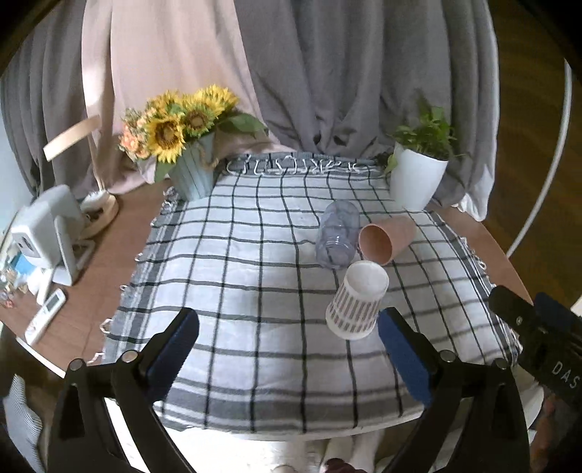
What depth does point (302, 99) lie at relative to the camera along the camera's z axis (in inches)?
18.68

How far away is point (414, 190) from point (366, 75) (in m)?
0.306

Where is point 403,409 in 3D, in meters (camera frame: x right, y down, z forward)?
(0.147, 0.206, 0.199)

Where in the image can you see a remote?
(45, 314)

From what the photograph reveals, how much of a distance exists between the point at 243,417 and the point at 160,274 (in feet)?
0.902

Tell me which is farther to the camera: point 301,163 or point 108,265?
point 301,163

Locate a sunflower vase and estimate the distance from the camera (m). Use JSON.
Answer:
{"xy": [189, 160], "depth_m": 0.434}

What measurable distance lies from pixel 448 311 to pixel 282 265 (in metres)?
0.303

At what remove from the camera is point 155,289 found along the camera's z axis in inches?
12.90

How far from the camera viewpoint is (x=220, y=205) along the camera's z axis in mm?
501

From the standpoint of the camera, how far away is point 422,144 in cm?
41.0

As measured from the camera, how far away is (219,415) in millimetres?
201

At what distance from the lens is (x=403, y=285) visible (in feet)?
1.123

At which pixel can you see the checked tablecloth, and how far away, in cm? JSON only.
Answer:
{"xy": [236, 277], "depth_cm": 35.4}

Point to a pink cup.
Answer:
(388, 238)

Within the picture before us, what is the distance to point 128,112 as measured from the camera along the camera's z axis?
0.299 meters

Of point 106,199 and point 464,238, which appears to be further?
point 106,199

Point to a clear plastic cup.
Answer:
[335, 234]

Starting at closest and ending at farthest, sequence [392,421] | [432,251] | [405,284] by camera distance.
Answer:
1. [392,421]
2. [405,284]
3. [432,251]

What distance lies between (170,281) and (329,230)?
0.280m

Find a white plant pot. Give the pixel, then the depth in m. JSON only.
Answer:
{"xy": [417, 177], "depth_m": 0.437}

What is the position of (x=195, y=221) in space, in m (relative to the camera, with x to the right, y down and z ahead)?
(-0.204, -0.056, 0.458)

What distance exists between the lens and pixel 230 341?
27.5 centimetres
